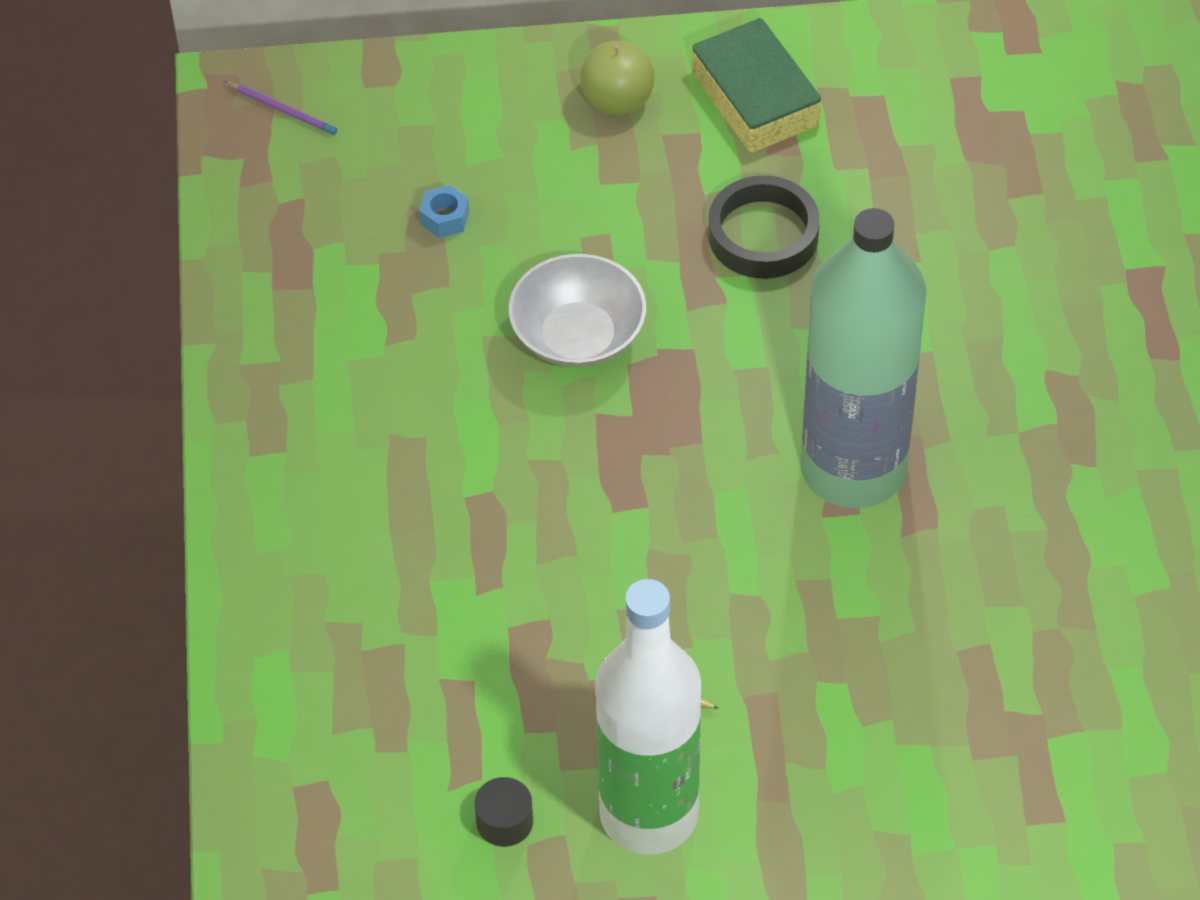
Input: In three-dimensional space, how far apart are the point at (554, 216) and the pen at (284, 108), in m?
Output: 0.3
Input: In three-dimensional space, how far apart are the bottle at (862, 366) and the point at (605, 801), in m?
Output: 0.4
Input: In three-dimensional space, how far apart are the point at (781, 374) and the point at (609, 742), in m?
Output: 0.5
Input: In three-dimensional space, how far apart are the cap at (503, 811) and the point at (117, 130), in m?
Output: 1.6
Input: In three-dimensional space, how far apart are the point at (685, 697) and the point at (317, 736), in m?
Output: 0.4
Input: Compute the depth of the point at (317, 736) in camera coordinates. In m, please.
Output: 2.5
Input: Okay, the cap at (503, 811) versus the pen at (284, 108): which one's closer to the camera?
Output: cap
Input: What depth does the camera see the bottle at (862, 366) at, in m?
Output: 2.5
